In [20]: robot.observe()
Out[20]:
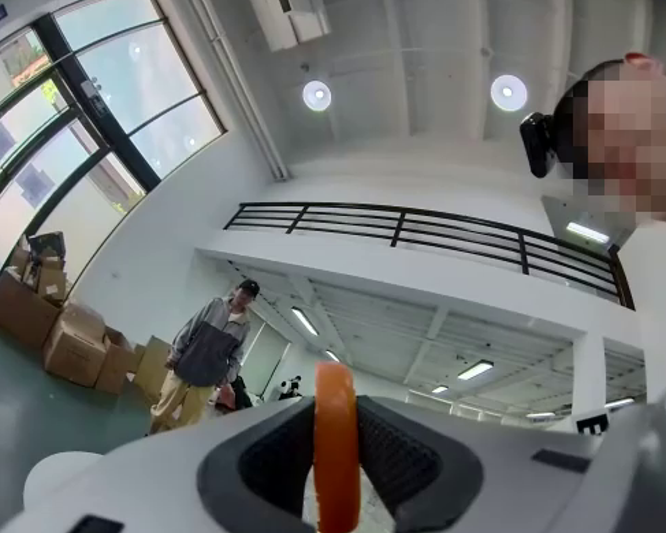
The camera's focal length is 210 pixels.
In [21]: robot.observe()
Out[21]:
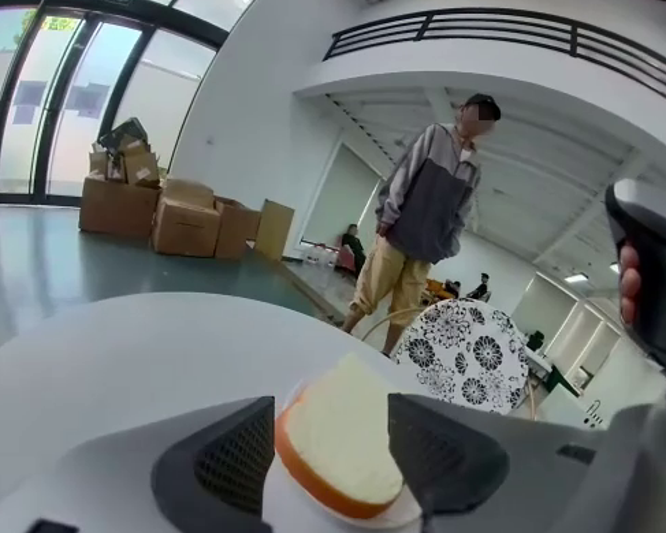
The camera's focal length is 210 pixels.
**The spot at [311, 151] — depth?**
3.25 m

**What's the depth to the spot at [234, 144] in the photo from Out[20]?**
3.60 m

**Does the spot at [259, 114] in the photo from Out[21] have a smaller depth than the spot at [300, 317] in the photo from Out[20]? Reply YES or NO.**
YES

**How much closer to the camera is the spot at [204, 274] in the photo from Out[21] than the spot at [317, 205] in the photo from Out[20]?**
1.62 m

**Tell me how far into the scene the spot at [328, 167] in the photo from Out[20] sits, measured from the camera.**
4.02 m

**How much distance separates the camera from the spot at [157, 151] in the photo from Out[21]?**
2.03 m

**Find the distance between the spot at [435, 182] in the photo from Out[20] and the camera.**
3.24 m

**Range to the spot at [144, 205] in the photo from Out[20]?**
2.38 m

